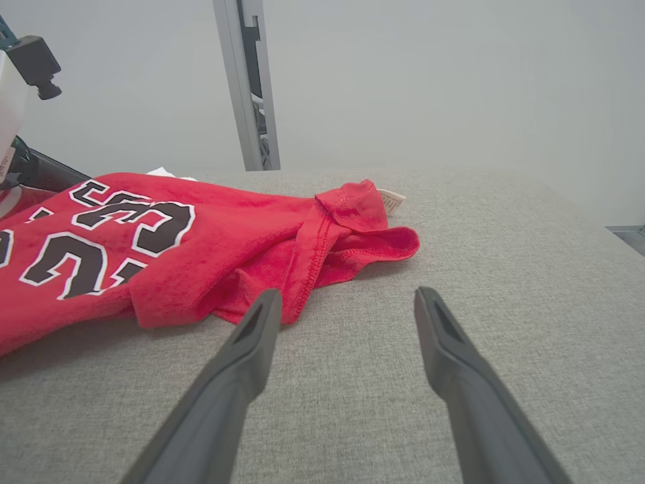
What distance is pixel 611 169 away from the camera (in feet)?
2.29

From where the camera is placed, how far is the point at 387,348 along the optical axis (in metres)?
0.17

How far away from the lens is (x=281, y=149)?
671mm

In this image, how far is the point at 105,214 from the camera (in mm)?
211

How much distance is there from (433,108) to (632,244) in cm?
61.5

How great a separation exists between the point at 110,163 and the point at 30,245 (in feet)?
1.74

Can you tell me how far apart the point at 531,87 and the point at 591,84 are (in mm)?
119

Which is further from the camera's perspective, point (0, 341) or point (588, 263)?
point (588, 263)

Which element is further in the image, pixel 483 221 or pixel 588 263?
pixel 483 221

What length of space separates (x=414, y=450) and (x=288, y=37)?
2.008 ft

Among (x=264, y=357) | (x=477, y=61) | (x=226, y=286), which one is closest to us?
(x=264, y=357)

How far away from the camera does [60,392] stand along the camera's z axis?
0.495 ft

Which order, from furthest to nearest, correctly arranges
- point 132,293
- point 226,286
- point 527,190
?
point 527,190 > point 226,286 > point 132,293

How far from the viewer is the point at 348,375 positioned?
15.7 cm

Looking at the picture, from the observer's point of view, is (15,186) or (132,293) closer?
(132,293)

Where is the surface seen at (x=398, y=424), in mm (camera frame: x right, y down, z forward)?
(33, 80, 139)

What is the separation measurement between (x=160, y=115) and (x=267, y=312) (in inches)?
24.86

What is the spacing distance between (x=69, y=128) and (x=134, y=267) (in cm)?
58.2

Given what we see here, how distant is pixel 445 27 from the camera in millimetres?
555

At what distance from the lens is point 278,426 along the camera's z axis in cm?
13.9

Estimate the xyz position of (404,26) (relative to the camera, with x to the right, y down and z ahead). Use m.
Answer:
(0.134, -0.351, 0.556)

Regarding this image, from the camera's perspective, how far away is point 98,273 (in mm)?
183

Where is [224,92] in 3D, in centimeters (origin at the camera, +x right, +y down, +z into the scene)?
(-16.7, -25.6, 60.1)
